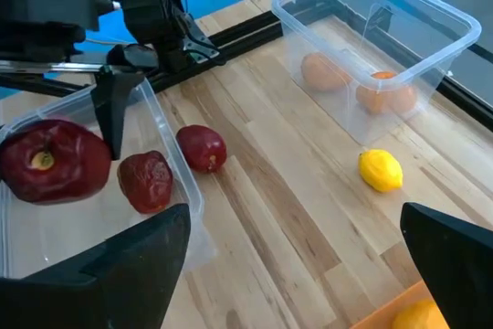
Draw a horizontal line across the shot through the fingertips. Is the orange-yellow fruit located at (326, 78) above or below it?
Above
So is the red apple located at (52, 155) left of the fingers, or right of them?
Left
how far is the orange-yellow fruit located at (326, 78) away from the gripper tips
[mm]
382 mm
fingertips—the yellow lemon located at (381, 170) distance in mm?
325 mm
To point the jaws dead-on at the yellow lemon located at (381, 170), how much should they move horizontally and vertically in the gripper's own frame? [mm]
134 mm right, then 93 mm down
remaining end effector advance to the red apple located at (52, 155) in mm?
110 mm
